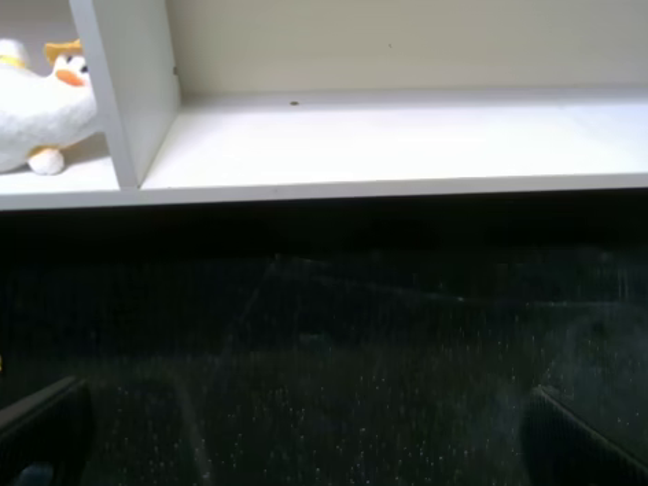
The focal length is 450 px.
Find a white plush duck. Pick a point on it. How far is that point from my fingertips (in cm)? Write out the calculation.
Where the fingertips would meet: pixel (309, 389), depth ≈ 9.9 cm
White plush duck: pixel (10, 114), depth ≈ 28.5 cm
Forward = object depth - fingertip depth = 28.5 - 9.9 = 18.6 cm
Right of the fingertips ≈ -19.0 cm
Down from the fingertips ≈ -11.8 cm
Total distance = √(forward² + right² + down²) = √(18.6² + (-19.0)² + (-11.8)²) = 29.1 cm
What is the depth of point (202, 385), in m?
0.281
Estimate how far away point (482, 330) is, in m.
0.317
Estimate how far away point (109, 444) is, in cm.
24.9
